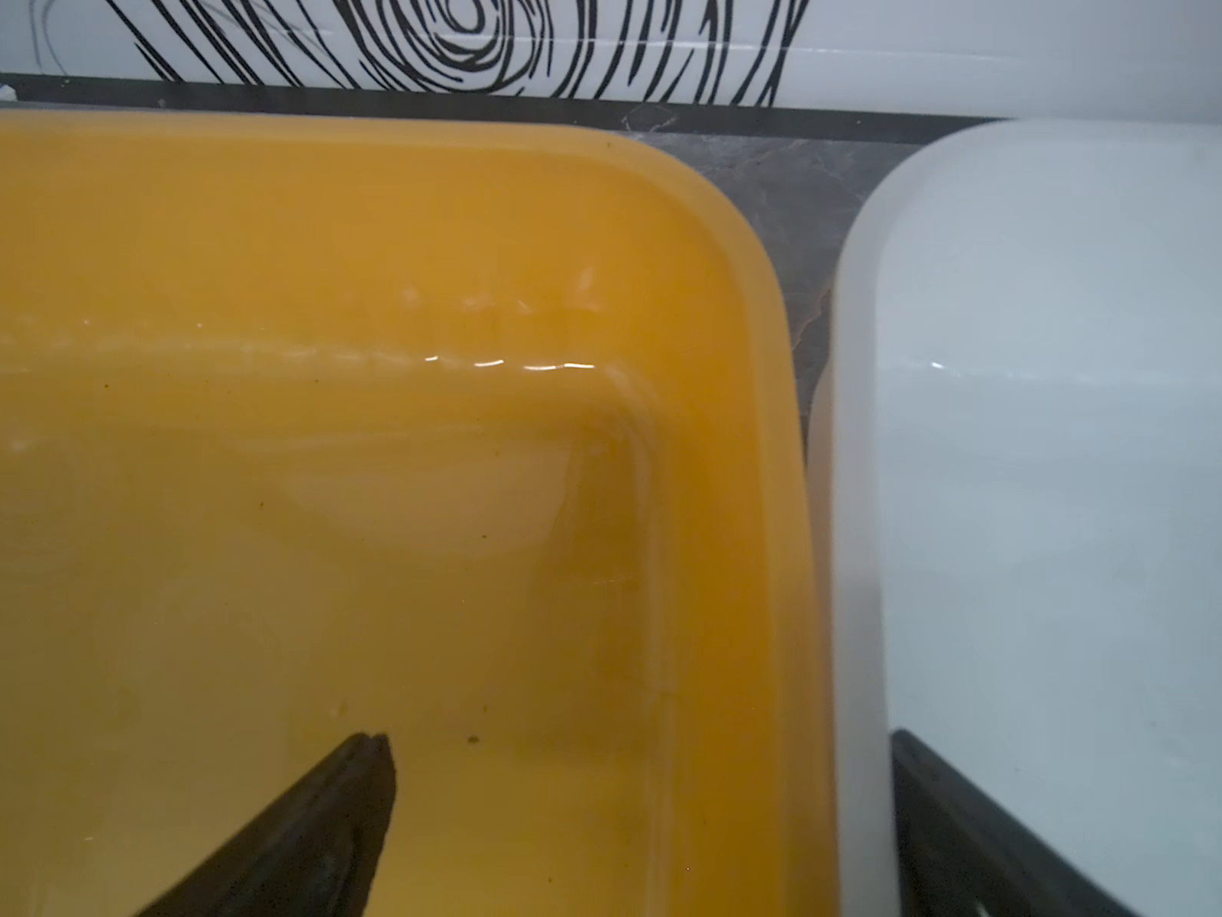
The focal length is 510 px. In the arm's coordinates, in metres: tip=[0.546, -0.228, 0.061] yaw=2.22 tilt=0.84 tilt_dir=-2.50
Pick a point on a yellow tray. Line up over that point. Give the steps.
Yellow tray: pixel (348, 425)
Spot straight below the gripper: (622, 727)
Offset right in the picture ≈ -0.089 m
Offset up in the picture ≈ 0.084 m
Picture right, in the arm's axes = (cos(yaw), sin(yaw)) = (cos(2.22), sin(2.22)) = (-0.605, 0.797)
Picture up, in the arm's axes = (-sin(yaw), cos(yaw)) = (-0.797, -0.605)
Move = offset right × picture right + offset up × picture up = -0.089 × (-0.605, 0.797) + 0.084 × (-0.797, -0.605) = (-0.013, -0.122) m
Target = tip + move = (0.546, -0.228) + (-0.013, -0.122) = (0.533, -0.350) m
Distance to move = √((-0.013)² + (-0.122)²) = 0.123 m
Lined up before the move (within 0.02 m)? 0.123 ≥ 0.02, so no
